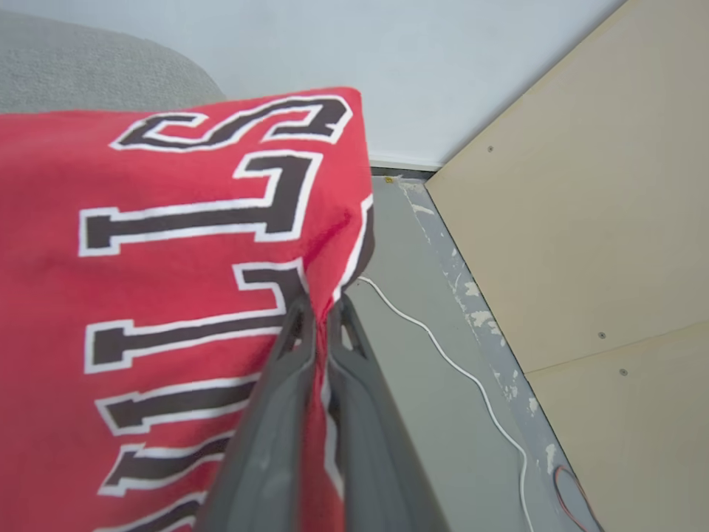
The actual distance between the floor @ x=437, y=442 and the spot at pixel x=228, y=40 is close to 726 millimetres.
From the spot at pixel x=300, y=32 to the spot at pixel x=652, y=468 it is 958 millimetres.
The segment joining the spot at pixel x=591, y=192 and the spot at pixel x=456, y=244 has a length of 334 millimetres.
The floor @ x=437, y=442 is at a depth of 648 millimetres.
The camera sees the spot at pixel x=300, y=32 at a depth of 544 millimetres.
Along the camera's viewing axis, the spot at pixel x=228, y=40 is 507 millimetres out.
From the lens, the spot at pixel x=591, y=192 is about 734 millimetres away.
